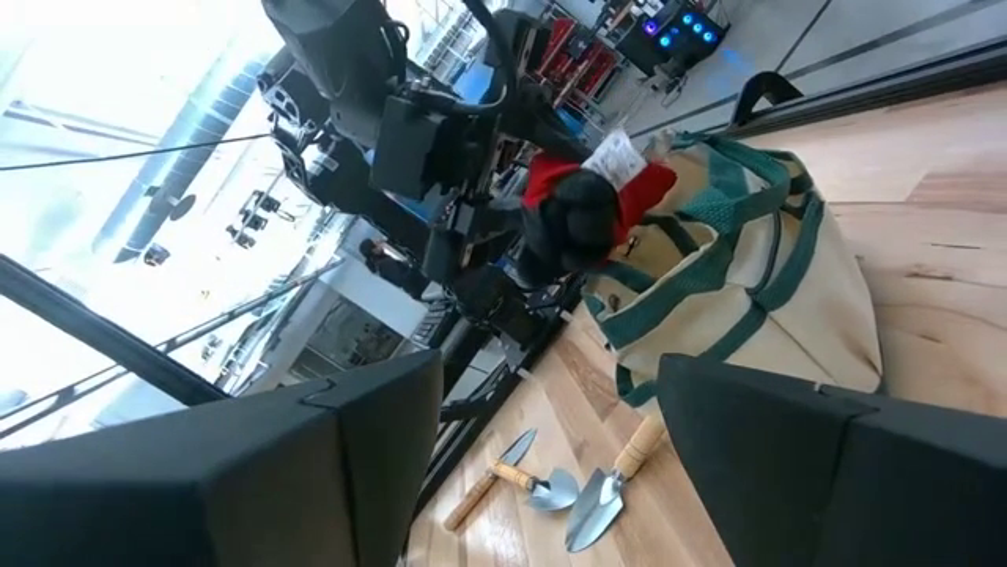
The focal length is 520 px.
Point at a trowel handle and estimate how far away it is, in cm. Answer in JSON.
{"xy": [645, 440], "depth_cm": 38.4}
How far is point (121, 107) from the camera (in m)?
3.09
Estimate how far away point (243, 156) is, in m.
3.94
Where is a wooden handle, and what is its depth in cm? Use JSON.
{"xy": [483, 485], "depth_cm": 63.3}
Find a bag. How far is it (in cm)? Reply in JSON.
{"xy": [732, 285], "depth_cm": 22.4}
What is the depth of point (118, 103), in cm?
306.1
